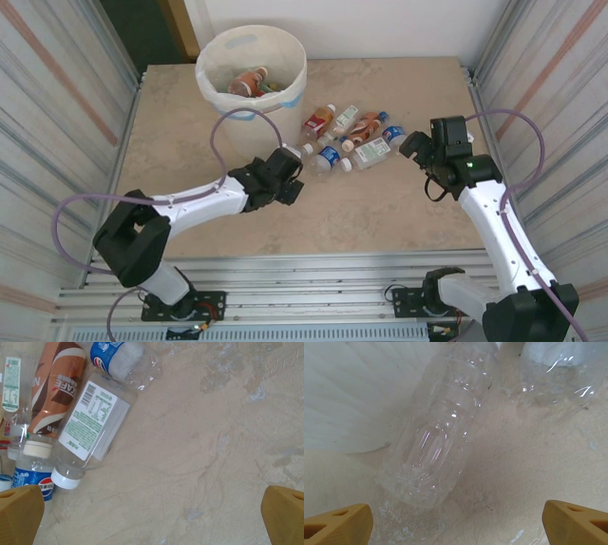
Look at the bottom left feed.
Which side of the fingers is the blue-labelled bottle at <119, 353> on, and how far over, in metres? 0.042 to the left
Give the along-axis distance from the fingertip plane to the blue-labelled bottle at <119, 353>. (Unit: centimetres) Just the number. 20.9
